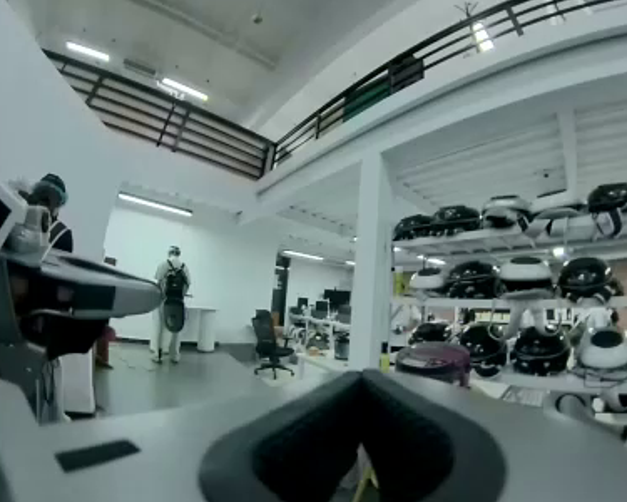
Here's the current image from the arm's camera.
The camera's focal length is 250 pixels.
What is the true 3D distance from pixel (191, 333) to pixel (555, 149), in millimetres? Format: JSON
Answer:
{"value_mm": 5827}
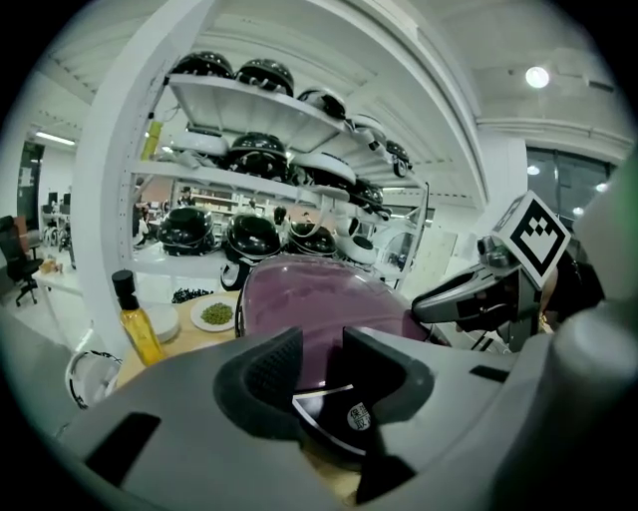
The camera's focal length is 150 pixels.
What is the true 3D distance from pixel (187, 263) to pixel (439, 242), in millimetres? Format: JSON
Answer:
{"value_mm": 4550}
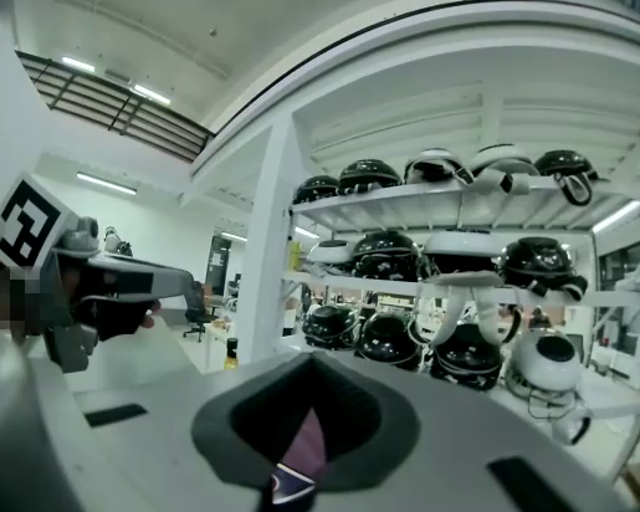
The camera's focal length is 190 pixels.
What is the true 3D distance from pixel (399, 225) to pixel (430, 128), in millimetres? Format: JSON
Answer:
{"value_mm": 1095}
